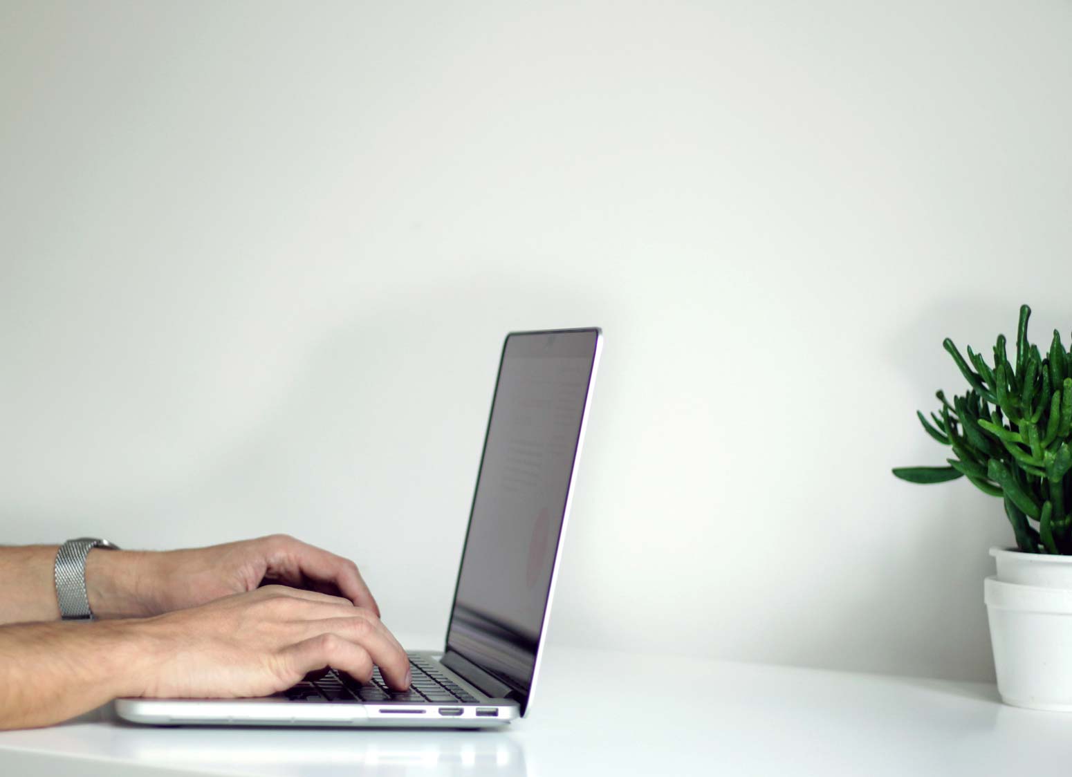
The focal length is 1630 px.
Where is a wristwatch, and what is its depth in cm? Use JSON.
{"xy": [75, 576], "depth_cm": 105.2}
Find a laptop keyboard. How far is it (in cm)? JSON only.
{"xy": [380, 690], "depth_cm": 86.8}
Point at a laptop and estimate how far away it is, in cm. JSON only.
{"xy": [485, 572], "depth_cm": 98.9}
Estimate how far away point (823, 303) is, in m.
1.094
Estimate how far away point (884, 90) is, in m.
1.082
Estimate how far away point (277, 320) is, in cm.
123.7
